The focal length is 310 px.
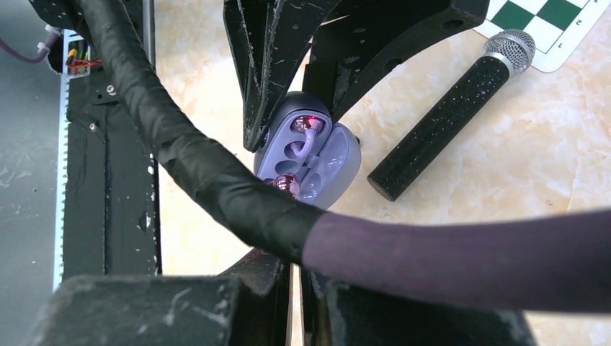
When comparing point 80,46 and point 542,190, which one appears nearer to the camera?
point 542,190

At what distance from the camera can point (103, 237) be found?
36.9 centimetres

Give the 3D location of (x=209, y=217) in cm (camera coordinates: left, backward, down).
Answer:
(11.4, -36.7, 5.0)

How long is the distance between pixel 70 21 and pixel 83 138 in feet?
0.451

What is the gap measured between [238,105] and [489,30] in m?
0.322

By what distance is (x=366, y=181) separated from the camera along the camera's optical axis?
0.356m

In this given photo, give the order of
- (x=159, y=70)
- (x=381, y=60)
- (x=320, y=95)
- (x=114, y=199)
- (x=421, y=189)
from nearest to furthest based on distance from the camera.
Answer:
(x=381, y=60) → (x=320, y=95) → (x=421, y=189) → (x=114, y=199) → (x=159, y=70)

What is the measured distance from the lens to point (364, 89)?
0.515 ft

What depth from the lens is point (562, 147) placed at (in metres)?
0.341

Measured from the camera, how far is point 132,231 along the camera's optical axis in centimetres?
37.2

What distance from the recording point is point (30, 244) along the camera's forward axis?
1.238ft

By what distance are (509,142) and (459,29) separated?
28.4 cm

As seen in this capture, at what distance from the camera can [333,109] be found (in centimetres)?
16.4

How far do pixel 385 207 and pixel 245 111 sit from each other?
0.731ft

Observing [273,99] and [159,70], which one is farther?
[159,70]

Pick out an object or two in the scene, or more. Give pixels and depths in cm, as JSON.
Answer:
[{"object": "black microphone", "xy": [447, 122], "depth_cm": 32.4}]

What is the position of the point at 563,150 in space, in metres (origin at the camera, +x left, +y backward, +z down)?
(-0.285, -0.340, -0.028)

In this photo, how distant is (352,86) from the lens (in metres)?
0.152
